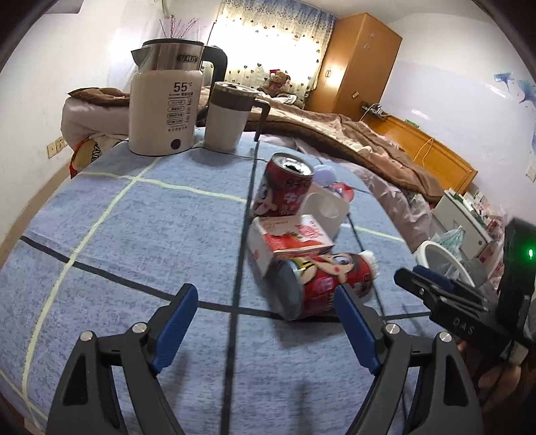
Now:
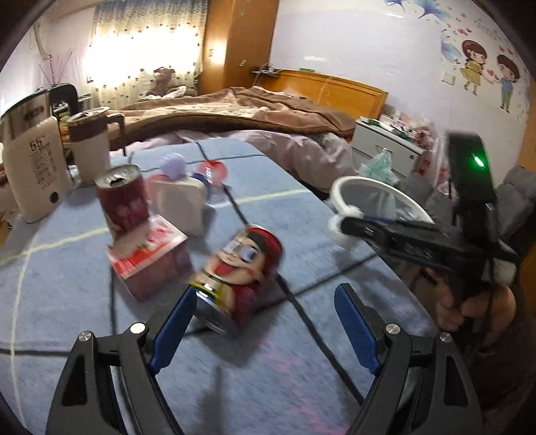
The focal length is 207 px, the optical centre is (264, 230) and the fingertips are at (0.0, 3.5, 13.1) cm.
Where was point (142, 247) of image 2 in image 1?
[292, 235]
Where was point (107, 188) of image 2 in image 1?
[288, 170]
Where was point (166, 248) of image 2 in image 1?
[314, 246]
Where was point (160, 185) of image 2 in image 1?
[316, 189]
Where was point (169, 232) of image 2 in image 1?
[319, 233]
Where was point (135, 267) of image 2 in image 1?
[284, 248]
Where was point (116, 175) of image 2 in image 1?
[289, 162]
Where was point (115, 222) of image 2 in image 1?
[275, 201]
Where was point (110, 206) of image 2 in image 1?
[281, 187]
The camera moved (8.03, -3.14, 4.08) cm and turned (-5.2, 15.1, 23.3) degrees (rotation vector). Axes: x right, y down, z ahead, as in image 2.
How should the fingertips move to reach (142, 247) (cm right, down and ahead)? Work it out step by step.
In image 1: (292, 235)
Lens distortion: too large to triangulate
Estimated depth ≈ 15.9 cm
Right of the camera ≈ -10.8 cm
Down from the camera ≈ 1.5 cm
From the fingertips = (right, down, depth) − fingertips = (-10.8, 1.5, 15.9) − (0.0, 3.5, 13.1) = (-10.8, -2.0, 2.8) cm
Between the fingers? no
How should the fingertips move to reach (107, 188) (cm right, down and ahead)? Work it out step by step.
In image 1: (288, 170)
Lens distortion: too large to triangulate
Estimated depth ≈ 13.7 cm
Right of the camera ≈ -13.5 cm
Down from the camera ≈ -3.6 cm
From the fingertips = (right, down, depth) − fingertips = (-13.5, -3.6, 13.7) − (0.0, 3.5, 13.1) = (-13.5, -7.1, 0.6) cm
Between the fingers? no
